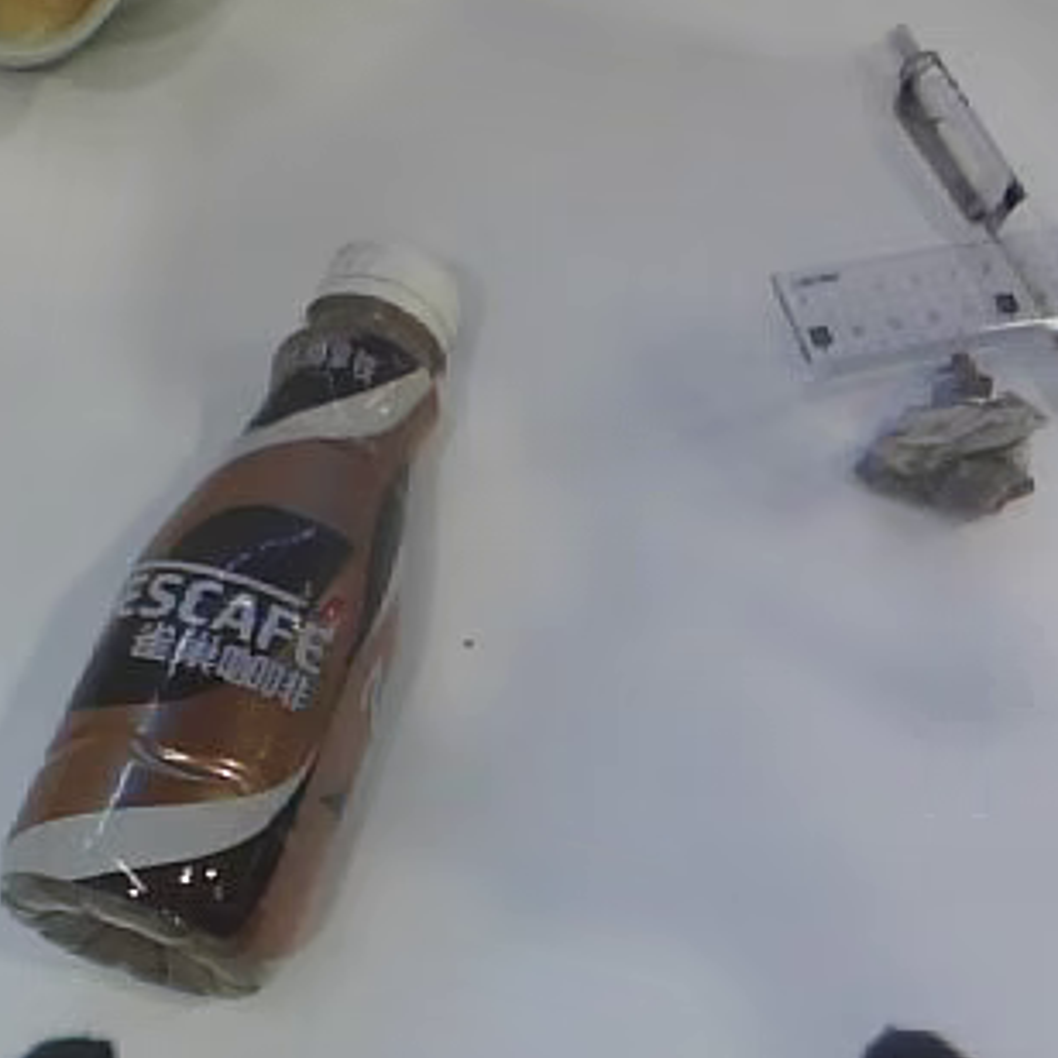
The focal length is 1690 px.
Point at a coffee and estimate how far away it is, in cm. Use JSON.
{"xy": [238, 630], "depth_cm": 31.9}
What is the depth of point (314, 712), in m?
0.321
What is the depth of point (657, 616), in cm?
38.6
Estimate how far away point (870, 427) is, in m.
0.407
